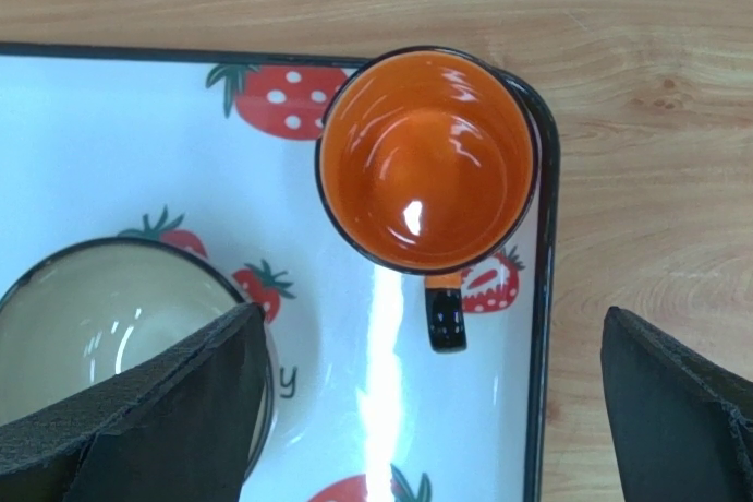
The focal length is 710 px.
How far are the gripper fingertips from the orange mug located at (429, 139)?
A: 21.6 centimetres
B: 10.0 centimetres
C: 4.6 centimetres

A

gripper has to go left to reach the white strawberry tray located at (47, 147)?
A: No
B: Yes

B

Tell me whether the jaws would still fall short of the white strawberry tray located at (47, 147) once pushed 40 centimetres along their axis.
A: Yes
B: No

B

